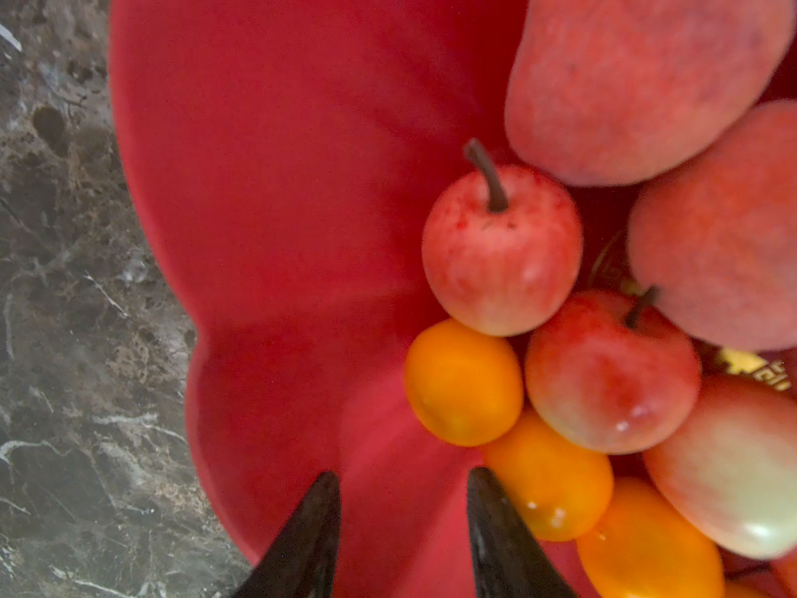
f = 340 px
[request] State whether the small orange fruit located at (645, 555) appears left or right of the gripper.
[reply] right
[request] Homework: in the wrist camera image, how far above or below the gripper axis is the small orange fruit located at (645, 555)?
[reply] 0.4 cm down
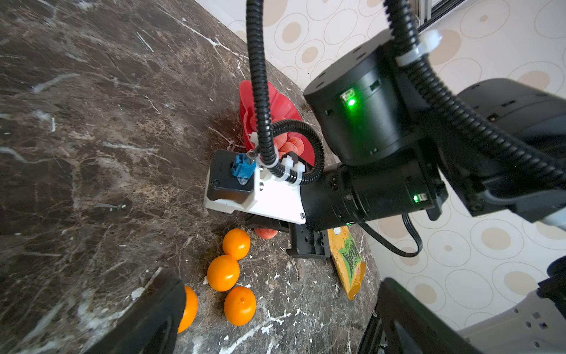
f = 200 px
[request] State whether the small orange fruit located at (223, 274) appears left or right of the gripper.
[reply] left
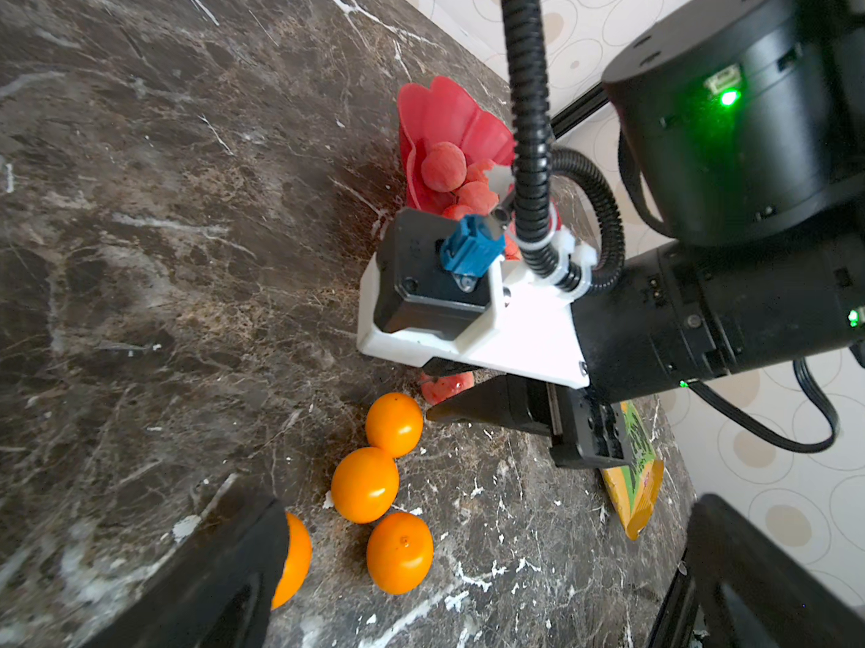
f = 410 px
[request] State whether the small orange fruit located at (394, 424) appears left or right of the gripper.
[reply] left
